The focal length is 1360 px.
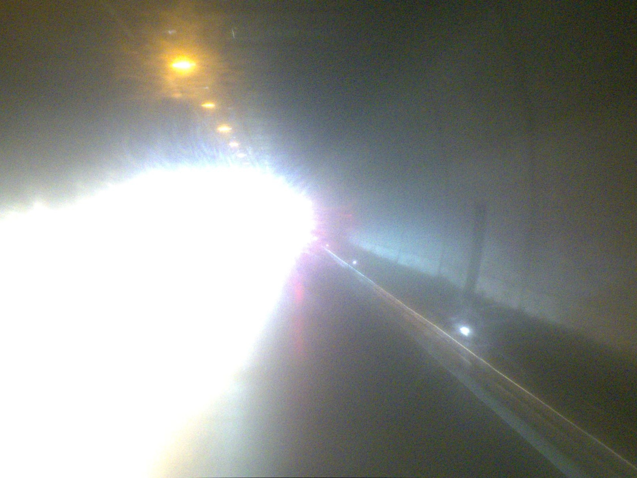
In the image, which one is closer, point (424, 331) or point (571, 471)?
point (571, 471)

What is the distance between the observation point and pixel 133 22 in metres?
23.3

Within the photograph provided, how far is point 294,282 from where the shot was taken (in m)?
39.5

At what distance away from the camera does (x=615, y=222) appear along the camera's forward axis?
14.6 metres

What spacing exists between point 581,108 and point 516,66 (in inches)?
145

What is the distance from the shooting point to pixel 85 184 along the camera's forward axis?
2142 centimetres

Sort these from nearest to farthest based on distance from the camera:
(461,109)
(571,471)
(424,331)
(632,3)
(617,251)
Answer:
(571,471) → (632,3) → (617,251) → (424,331) → (461,109)

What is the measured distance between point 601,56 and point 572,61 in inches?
67.4

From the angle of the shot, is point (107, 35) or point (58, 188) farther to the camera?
point (107, 35)

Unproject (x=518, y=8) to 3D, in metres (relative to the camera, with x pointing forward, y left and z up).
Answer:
(18.47, -2.71, 3.10)

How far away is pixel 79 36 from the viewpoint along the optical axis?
89.4ft

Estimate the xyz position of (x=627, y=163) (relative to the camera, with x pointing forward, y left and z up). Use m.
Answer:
(14.19, -3.20, 0.78)

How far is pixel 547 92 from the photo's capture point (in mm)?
18153

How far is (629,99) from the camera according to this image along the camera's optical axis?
45.5 feet

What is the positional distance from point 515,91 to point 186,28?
22.7 ft

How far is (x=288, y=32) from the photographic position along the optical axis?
89.6ft

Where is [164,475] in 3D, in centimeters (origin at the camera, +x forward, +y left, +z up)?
(794, 90, -137)

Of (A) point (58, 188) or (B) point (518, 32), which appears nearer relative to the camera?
(B) point (518, 32)

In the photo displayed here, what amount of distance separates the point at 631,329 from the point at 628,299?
0.39 metres

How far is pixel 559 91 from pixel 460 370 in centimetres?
478

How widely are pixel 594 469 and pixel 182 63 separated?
22.9m

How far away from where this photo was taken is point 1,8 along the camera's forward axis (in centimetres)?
2146

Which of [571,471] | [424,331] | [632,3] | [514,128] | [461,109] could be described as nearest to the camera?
[571,471]
